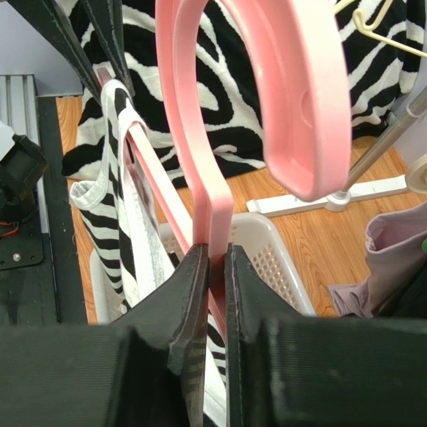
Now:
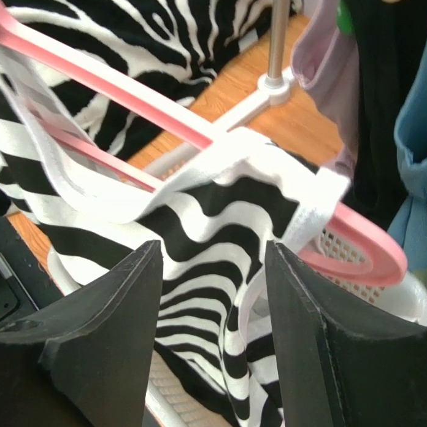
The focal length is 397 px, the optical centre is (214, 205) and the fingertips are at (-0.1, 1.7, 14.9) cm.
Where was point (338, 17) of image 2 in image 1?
[426, 240]
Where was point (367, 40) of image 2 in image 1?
out of view
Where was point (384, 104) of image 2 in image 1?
[420, 305]
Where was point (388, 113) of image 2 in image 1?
[419, 313]
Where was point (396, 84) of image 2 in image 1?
out of view
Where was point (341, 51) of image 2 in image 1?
[411, 250]
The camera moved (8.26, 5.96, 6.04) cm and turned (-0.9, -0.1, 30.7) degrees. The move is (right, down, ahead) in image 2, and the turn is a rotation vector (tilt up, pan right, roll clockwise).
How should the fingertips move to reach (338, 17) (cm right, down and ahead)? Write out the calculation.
Same point in image 1: (426, 240)
Lens distortion: small
Without the rotation = (426, 240) rotated by (0.9, 0.1, -30.7) degrees = (414, 121)
Disparity in y = 121 − 17 = 104 px
Pixels from centre = 121 − 205 = -84 px
Depth = (focal length × move down − pixels from centre × move ahead) / disparity = (397 × 5.96 − (-84) × 6.04) / 104 = (2366.12 − (-507.36)) / 104 = 2873.48 / 104 = 27.6 cm
Right of the camera = (x − centre x) × depth / focal length = (338 − 214) × 27.6 / 397 = 8.6 cm
Down from the camera = (y − centre y) × depth / focal length = (17 − 205) × 27.6 / 397 = -13.1 cm
From the fingertips = (right, down, depth) − fingertips = (8.6, -13.1, 27.6) − (-0.1, 1.7, 14.9) = (8.7, -14.8, 12.7) cm
Is that point where the fingertips would close? no
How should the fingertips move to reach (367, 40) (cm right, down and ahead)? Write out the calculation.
Same point in image 1: out of view, so can't triangulate
Depth by eye ≈ 28.2 cm
Right of the camera = (x − centre x) × depth / focal length = (367 − 214) × 28.2 / 397 = 10.9 cm
Down from the camera = (y − centre y) × depth / focal length = (40 − 205) × 28.2 / 397 = -11.7 cm
From the fingertips = (right, down, depth) − fingertips = (10.9, -11.7, 28.2) − (-0.1, 1.7, 14.9) = (11.0, -13.4, 13.3) cm
Is that point where the fingertips would close? no
